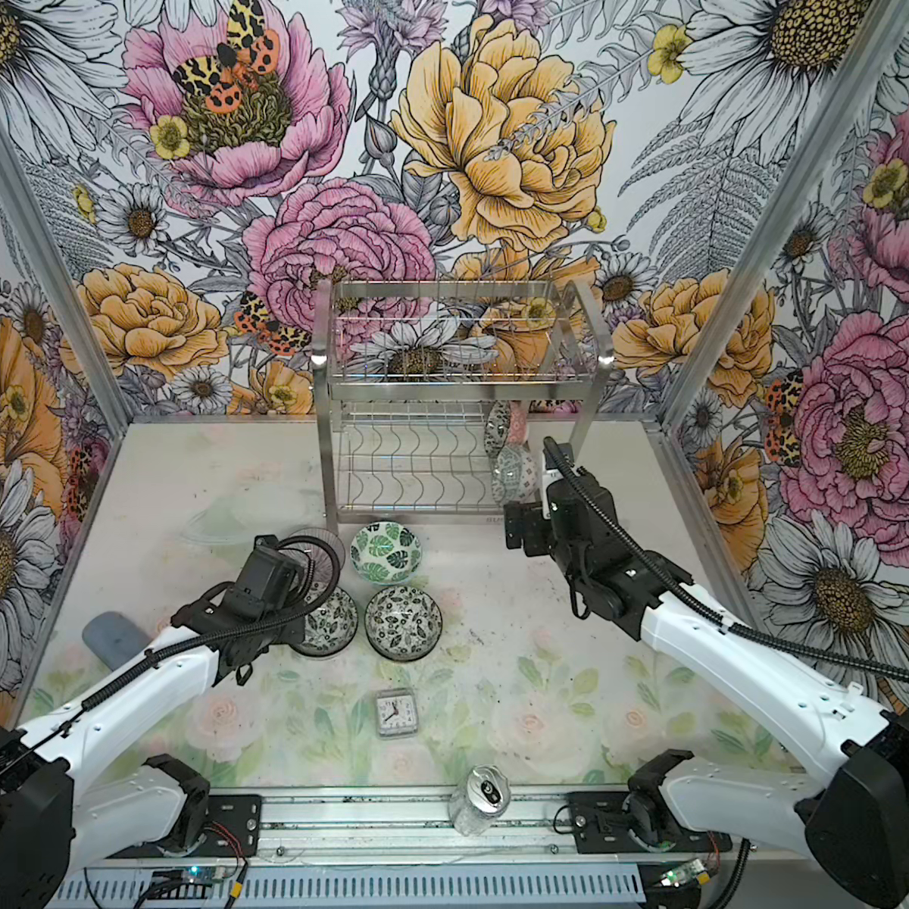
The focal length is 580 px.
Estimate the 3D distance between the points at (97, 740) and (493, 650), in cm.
62.4
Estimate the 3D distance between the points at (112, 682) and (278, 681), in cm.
41.5
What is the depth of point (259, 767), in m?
0.802
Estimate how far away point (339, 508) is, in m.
1.042
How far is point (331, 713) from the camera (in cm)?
84.7
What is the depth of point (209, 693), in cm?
86.5
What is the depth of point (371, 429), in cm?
116.1
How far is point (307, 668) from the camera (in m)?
0.888
